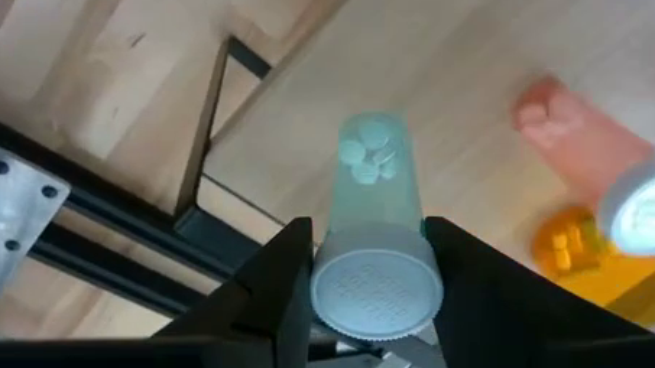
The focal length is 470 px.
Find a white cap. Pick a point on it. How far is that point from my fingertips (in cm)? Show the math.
Where the fingertips would meet: at (380, 244), depth ≈ 10.9 cm
White cap: at (375, 286), depth ≈ 8.9 cm
Forward = object depth - fingertip depth = 8.9 - 10.9 = -2.0 cm
Right of the fingertips ≈ -0.3 cm
Down from the fingertips ≈ 0.5 cm
Distance = √(forward² + right² + down²) = √((-2.0)² + (-0.3)² + 0.5²) = 2.1 cm
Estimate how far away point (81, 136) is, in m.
0.311
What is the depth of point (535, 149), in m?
0.173
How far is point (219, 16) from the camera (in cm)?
28.6
